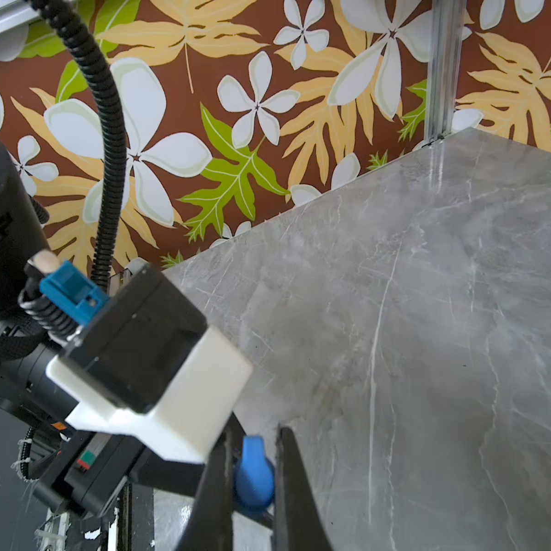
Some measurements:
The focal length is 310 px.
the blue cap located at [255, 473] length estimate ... 18mm
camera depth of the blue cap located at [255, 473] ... 75mm
